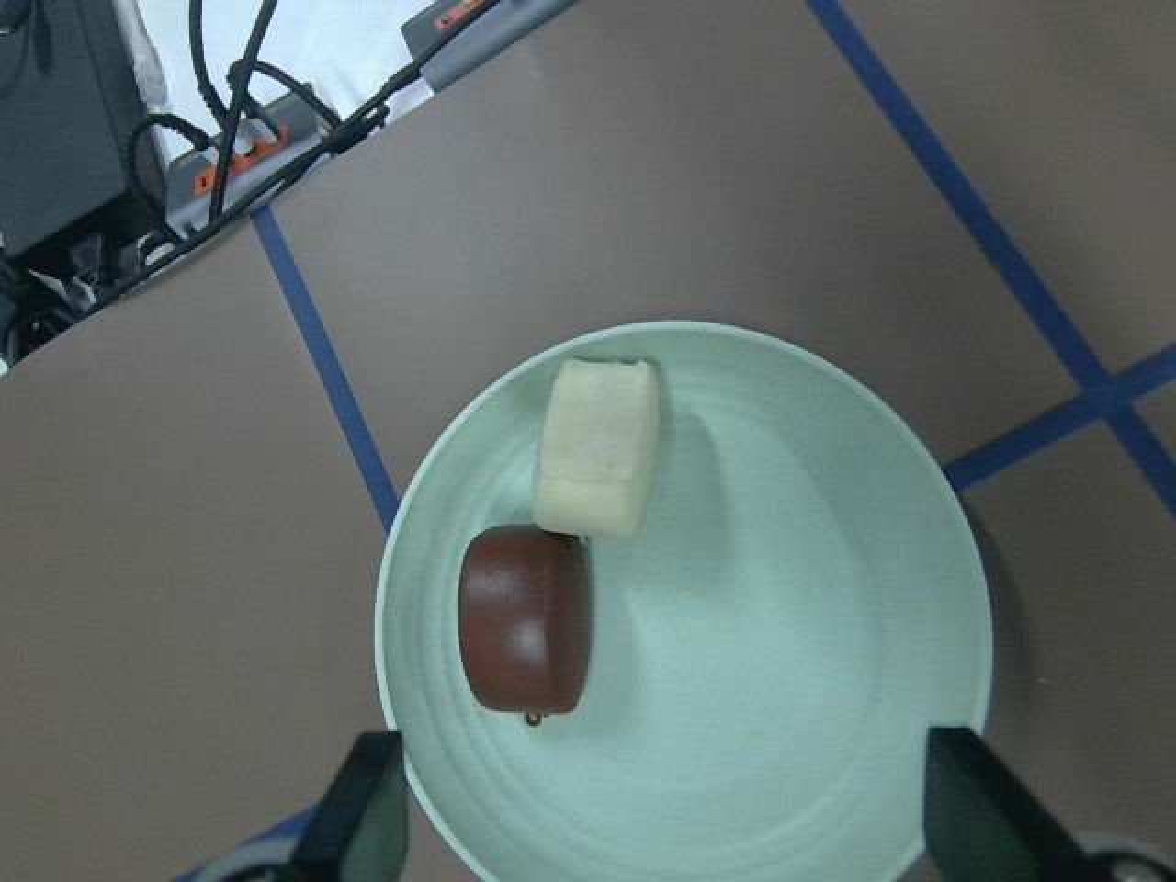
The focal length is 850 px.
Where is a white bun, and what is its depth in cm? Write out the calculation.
Location: (599, 445)
Edges: (540, 437), (656, 455)
Span in the image = sqrt((656 - 540)^2 + (455 - 437)^2) = 117 px
Real span: about 3.8 cm
Distance from the camera = focal length * real span / span in the image = 850 * 3.8 / 117 = 27.6 cm
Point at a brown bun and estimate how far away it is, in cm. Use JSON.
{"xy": [524, 618], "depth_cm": 26.6}
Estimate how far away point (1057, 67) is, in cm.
30.0
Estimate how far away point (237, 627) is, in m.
0.334
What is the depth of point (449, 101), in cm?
35.7
